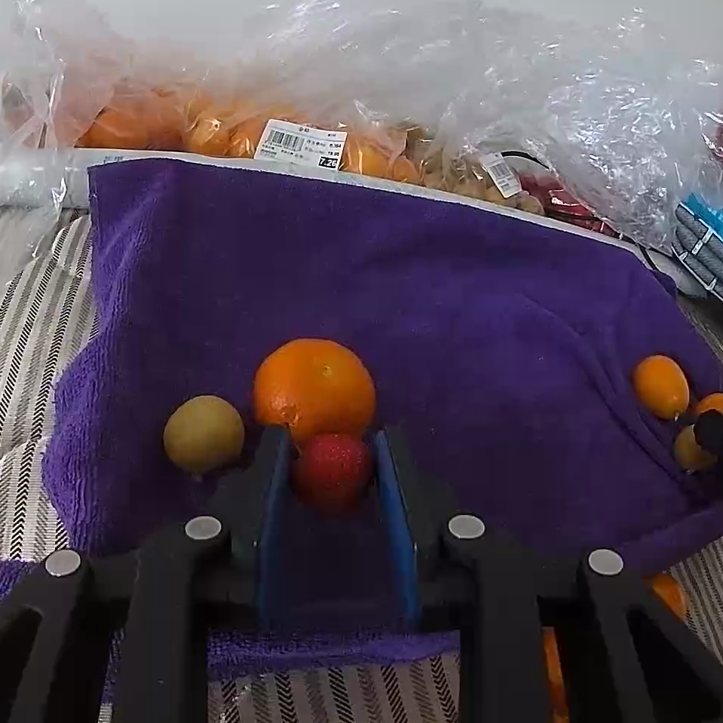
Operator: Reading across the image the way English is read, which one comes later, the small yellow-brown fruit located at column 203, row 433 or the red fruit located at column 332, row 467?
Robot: the red fruit
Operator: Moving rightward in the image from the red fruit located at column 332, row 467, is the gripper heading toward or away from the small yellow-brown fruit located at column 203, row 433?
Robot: away from
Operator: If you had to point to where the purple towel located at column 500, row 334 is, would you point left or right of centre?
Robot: right
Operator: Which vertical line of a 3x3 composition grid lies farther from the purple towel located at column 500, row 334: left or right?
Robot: left
